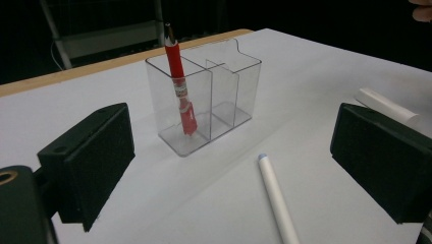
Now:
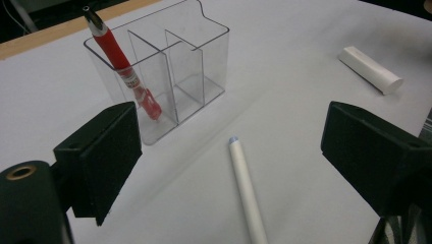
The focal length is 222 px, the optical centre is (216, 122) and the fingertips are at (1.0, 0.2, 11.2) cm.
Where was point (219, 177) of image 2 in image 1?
[249, 189]
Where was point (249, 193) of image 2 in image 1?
[280, 201]
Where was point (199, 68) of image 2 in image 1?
[234, 91]
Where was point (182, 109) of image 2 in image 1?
[214, 129]
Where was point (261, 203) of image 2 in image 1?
[292, 215]
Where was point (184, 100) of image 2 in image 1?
[216, 122]
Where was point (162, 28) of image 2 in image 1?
[204, 58]
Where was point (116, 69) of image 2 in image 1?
[173, 77]
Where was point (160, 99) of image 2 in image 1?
[197, 117]
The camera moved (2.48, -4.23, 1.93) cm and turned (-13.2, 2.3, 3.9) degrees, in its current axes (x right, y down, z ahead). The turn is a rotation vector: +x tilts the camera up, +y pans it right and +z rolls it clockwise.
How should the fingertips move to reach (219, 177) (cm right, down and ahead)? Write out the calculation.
In image 1: (249, 189)
Lens distortion: small
Corrected for the turn = (249, 189) rotated by (13.2, -2.3, -3.9) degrees = (241, 134)
Shift in y = 134 − 177 = -43 px
Pixels from centre = 134 − 122 = 12 px
Depth = (focal length × move down − pixels from centre × move ahead) ÷ shift = (222 × (-4.23) − 12 × 1.93) ÷ (-43) = (-939.06 − 23.16) ÷ (-43) = -962.22 ÷ (-43) = 22.4 cm
Right of the camera = (x − centre x) × depth ÷ focal length = (219 − 216) × 22.4 ÷ 222 = 0.3 cm
Down from the camera = (y − centre y) × depth ÷ focal length = (177 − 122) × 22.4 ÷ 222 = 5.5 cm
From the fingertips = (right, down, depth) − fingertips = (0.3, 5.5, 22.4) − (1.0, 0.2, 11.2) = (-0.7, 5.3, 11.2) cm
Between the fingers? no
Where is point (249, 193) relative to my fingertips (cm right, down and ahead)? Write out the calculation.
In image 1: (280, 201)
Lens distortion: small
Corrected for the turn = (280, 201) rotated by (13.2, -2.3, -3.9) degrees = (271, 142)
Shift in y = 142 − 193 = -51 px
Pixels from centre = 142 − 122 = 20 px
Depth = (focal length × move down − pixels from centre × move ahead) ÷ shift = (222 × (-4.23) − 20 × 1.93) ÷ (-51) = (-939.06 − 38.6) ÷ (-51) = -977.66 ÷ (-51) = 19.2 cm
Right of the camera = (x − centre x) × depth ÷ focal length = (249 − 216) × 19.2 ÷ 222 = 2.9 cm
Down from the camera = (y − centre y) × depth ÷ focal length = (193 − 122) × 19.2 ÷ 222 = 6.1 cm
From the fingertips = (right, down, depth) − fingertips = (2.9, 6.1, 19.2) − (1.0, 0.2, 11.2) = (1.9, 5.9, 8.0) cm
Between the fingers? no
